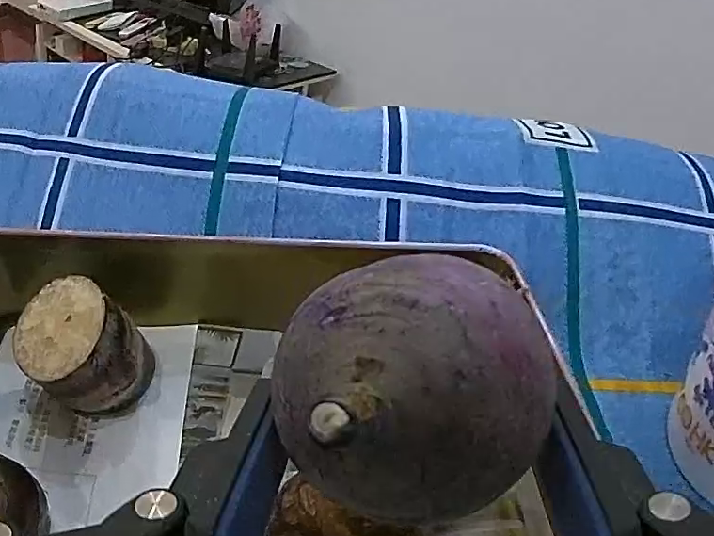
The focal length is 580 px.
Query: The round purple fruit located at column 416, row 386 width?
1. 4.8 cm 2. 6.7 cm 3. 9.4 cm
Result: 1
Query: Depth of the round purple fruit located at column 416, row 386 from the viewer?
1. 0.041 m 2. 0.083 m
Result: 2
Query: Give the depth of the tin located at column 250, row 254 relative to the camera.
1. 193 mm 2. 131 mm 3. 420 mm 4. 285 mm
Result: 1
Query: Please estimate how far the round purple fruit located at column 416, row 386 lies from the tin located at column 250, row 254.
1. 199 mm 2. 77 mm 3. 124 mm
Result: 3
